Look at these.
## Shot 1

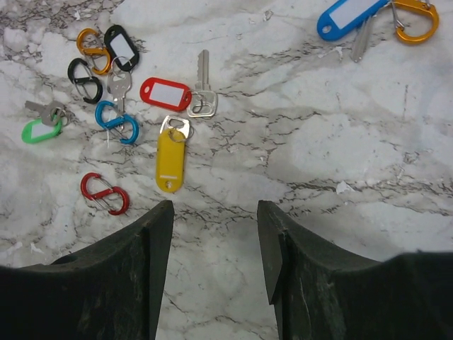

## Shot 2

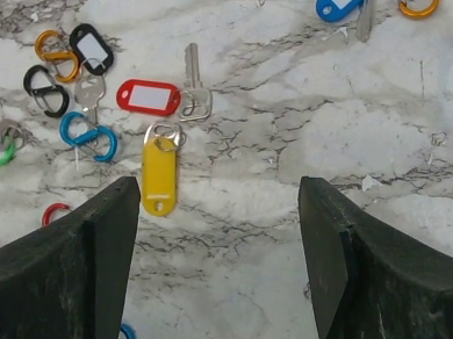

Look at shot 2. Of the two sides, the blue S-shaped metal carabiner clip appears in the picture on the left.
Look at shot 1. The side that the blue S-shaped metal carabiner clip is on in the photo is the left.
